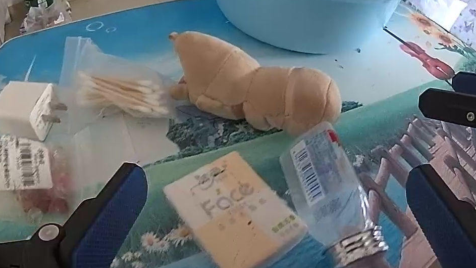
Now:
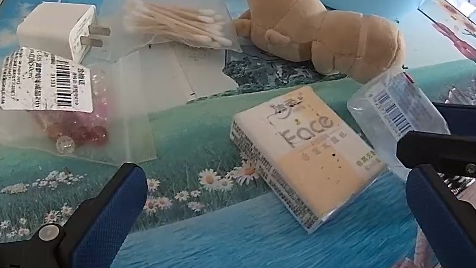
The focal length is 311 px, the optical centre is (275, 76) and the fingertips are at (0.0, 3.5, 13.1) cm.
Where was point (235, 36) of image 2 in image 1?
[173, 103]
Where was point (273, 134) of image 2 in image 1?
[194, 206]
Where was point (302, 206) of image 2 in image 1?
out of view
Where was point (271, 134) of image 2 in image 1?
[192, 206]
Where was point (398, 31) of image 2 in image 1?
[329, 83]
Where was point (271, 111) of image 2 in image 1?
[195, 182]
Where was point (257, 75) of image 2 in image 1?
[198, 137]
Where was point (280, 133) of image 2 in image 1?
[201, 204]
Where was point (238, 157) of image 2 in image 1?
[175, 220]
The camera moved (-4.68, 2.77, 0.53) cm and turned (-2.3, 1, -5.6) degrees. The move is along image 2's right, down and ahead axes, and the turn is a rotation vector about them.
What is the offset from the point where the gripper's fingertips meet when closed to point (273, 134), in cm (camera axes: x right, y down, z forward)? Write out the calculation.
In image 1: (194, 206)
Lens distortion: too large to triangulate
Depth ≈ 13.6 cm
Right of the camera = (x - centre x) * depth / focal length = (273 - 275) * 13.6 / 311 = -0.1 cm
Down from the camera = (y - centre y) * depth / focal length = (134 - 76) * 13.6 / 311 = 2.5 cm
From the fingertips = (right, down, depth) - fingertips = (-0.1, 2.5, 13.6) - (0.0, 3.5, 13.1) = (-0.1, -1.0, 0.5) cm
Is that point where the fingertips would close? maybe
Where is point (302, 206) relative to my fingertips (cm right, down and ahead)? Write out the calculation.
In image 1: out of view, so can't triangulate
Depth ≈ 11.9 cm
Right of the camera ≈ 1.1 cm
Down from the camera ≈ 5.3 cm
From the fingertips = (right, down, depth) - fingertips = (1.1, 5.3, 11.9) - (0.0, 3.5, 13.1) = (1.1, 1.8, -1.2) cm
Is that point where the fingertips would close? maybe
